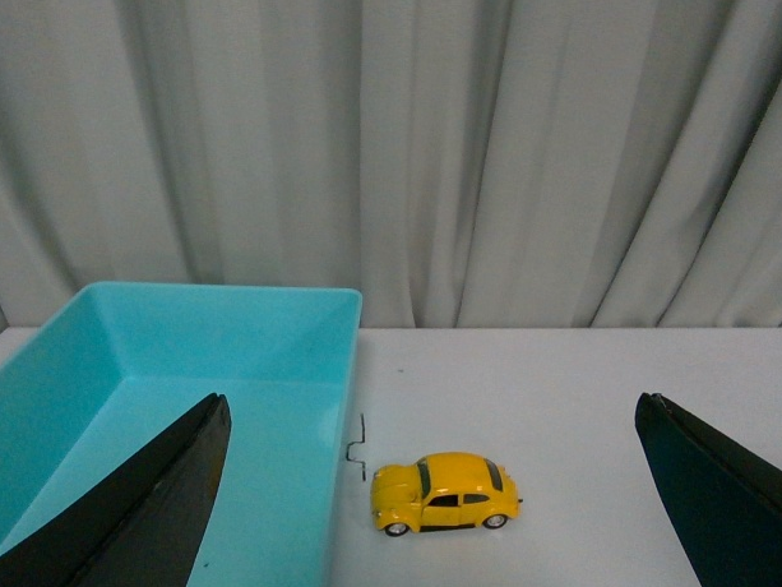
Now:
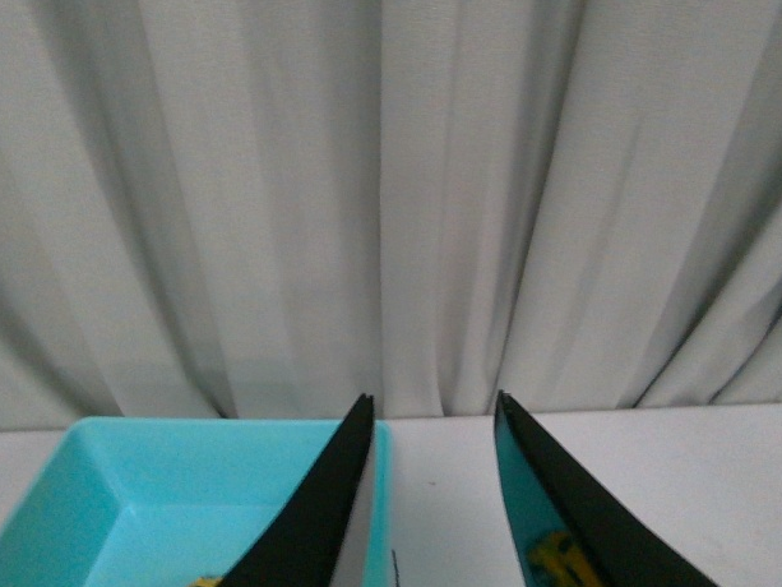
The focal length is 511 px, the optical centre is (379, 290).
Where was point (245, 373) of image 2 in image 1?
[239, 266]
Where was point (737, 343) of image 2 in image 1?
[672, 258]
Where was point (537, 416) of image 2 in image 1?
[499, 330]
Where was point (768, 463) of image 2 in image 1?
[702, 375]
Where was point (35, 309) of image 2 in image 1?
[61, 195]
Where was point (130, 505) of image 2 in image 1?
[130, 376]
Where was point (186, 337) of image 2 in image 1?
[190, 231]
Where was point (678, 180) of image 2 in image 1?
[607, 89]
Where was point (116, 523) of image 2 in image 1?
[116, 390]
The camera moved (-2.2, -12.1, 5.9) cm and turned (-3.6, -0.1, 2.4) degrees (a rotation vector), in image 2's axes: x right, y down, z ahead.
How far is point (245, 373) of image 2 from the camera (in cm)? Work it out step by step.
Match in image 1: (239, 266)
Lens distortion: small
Without the rotation = (239, 266) rotated by (3.6, 0.1, -2.4) degrees = (238, 240)
Disparity in y = 240 - 373 = -133 px
Pixels from centre = 240 - 290 = -50 px
Depth = (focal length * move down - pixels from centre * move ahead) / disparity = (511 * (-12.1) - (-50) * 5.9) / (-133) = (-6183.1 - (-295)) / (-133) = -5888.1 / (-133) = 44.3 cm
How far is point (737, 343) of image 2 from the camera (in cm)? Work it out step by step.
Match in image 1: (672, 258)
Lens distortion: small
Without the rotation = (672, 258) rotated by (3.6, 0.1, -2.4) degrees = (673, 213)
Disparity in y = 213 - 343 = -130 px
Pixels from centre = 213 - 290 = -77 px
Depth = (focal length * move down - pixels from centre * move ahead) / disparity = (511 * (-12.1) - (-77) * 5.9) / (-130) = (-6183.1 - (-454.3)) / (-130) = -5728.8 / (-130) = 44.1 cm
